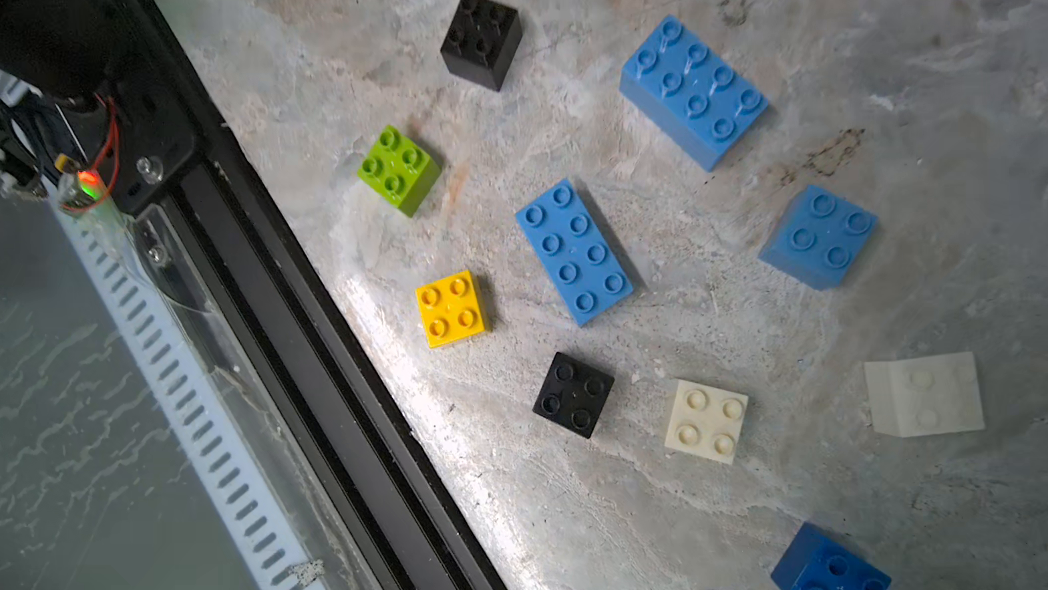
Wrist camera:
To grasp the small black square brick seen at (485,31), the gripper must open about 3.5 cm.
